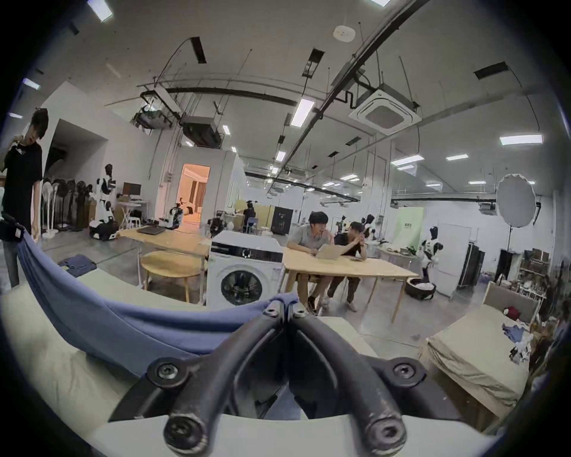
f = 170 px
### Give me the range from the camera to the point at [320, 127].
About 630.5 cm

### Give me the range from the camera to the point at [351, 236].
About 217.8 cm

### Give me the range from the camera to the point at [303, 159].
About 867.7 cm

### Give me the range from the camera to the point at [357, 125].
About 538.2 cm

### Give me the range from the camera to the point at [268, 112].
About 577.5 cm

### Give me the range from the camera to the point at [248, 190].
About 802.7 cm

